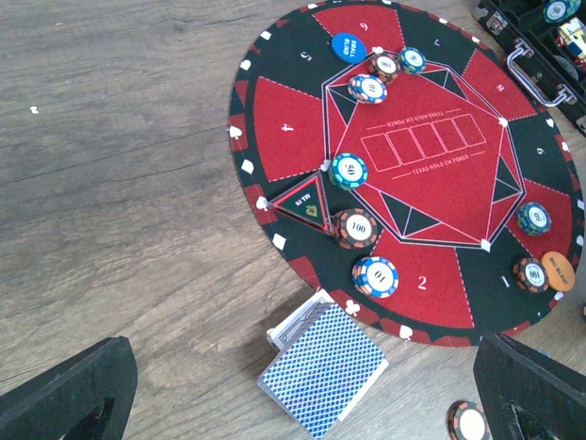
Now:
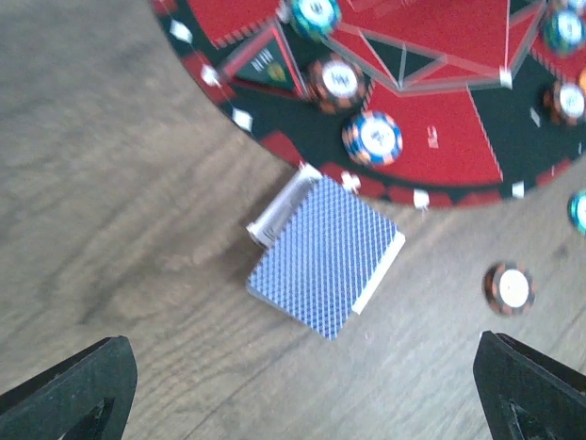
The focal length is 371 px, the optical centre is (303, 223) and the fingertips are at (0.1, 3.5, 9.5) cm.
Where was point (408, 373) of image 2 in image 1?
out of view
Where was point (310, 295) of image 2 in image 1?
[307, 398]
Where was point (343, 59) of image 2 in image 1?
[363, 210]
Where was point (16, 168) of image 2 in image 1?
[102, 245]
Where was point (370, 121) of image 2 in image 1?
[376, 261]
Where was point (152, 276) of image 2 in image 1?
[182, 354]
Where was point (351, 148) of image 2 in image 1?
[358, 280]
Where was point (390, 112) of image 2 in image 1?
[392, 256]
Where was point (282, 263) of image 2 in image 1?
[290, 367]
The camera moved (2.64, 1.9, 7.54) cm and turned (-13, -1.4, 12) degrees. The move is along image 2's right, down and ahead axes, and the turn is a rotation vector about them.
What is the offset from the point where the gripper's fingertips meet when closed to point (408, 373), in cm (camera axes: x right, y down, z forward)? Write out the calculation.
In image 1: out of view, so can't triangulate
Estimated depth: about 26.7 cm
Right of the camera = (x - centre x) * depth / focal length = (408 - 303) * 26.7 / 371 = 7.6 cm
Down from the camera = (y - centre y) * depth / focal length = (373 - 223) * 26.7 / 371 = 10.8 cm
From the fingertips = (right, down, depth) - fingertips = (7.6, 10.8, 26.7) - (0.1, 3.5, 9.5) = (7.5, 7.3, 17.2) cm
If I closed now, would that point be between the fingertips? no
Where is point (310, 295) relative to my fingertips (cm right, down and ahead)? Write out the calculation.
In image 1: (307, 398)
Lens distortion: small
Without the rotation = (307, 398) rotated by (13, 1.4, -12) degrees = (341, 299)
Disparity in x = 341 - 310 = 31 px
Pixels from centre = 341 - 303 = 38 px
Depth = (focal length * move right - pixels from centre * move ahead) / disparity = (371 * 2.64 - 38 * 7.54) / 31 = (979.44 - 286.52) / 31 = 692.92 / 31 = 22.4 cm
Right of the camera = (x - centre x) * depth / focal length = (310 - 303) * 22.4 / 371 = 0.4 cm
Down from the camera = (y - centre y) * depth / focal length = (295 - 223) * 22.4 / 371 = 4.3 cm
From the fingertips = (right, down, depth) - fingertips = (0.4, 4.3, 22.4) - (0.1, 3.5, 9.5) = (0.3, 0.8, 12.9) cm
If I closed now, would that point be between the fingertips? no
